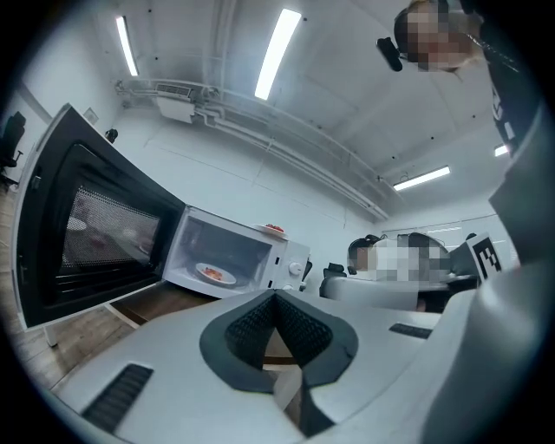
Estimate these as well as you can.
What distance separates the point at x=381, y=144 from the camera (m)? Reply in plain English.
It's 2.19 metres away.

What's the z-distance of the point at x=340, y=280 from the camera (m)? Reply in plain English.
Looks like 0.09 metres.

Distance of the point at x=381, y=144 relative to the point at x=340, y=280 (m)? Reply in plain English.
Straight line: 3.56 metres.

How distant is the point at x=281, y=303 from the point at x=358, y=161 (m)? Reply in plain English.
I'd say 3.49 metres.

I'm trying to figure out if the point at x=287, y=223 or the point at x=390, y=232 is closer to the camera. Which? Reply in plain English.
Going with the point at x=287, y=223.

